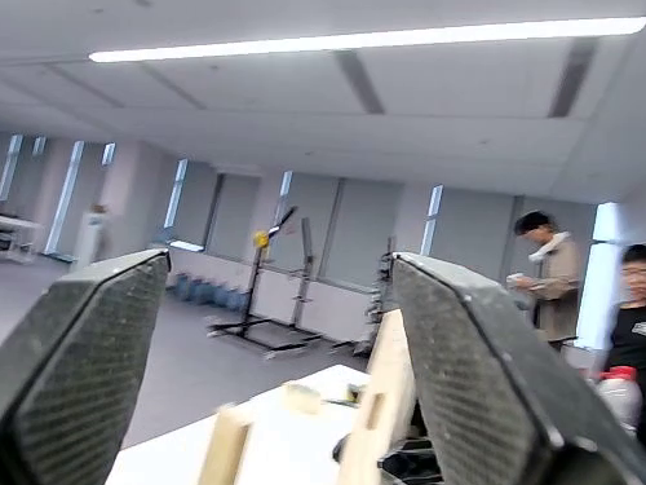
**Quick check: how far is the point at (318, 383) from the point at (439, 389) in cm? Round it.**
126

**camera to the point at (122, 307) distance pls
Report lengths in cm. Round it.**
7

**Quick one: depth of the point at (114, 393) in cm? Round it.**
7

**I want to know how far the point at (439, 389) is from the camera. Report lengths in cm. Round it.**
7

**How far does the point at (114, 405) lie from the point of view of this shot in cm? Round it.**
7

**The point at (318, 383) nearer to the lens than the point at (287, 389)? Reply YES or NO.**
NO

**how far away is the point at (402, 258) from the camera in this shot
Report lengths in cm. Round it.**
9

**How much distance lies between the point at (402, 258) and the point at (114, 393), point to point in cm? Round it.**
7

